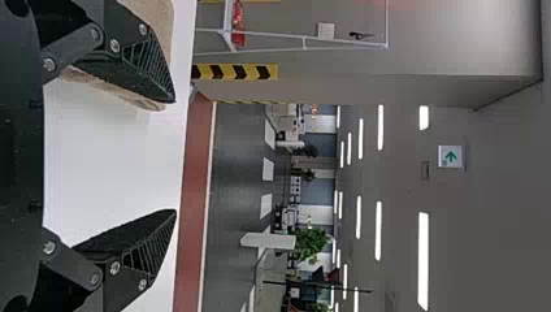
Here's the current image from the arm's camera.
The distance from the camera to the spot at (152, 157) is 484 mm.
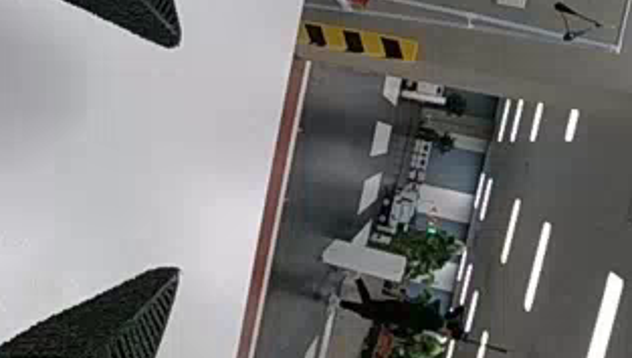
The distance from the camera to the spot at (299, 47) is 2302 mm.
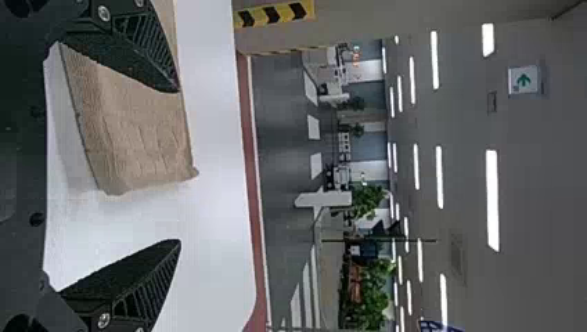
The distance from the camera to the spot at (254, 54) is 2909 mm.
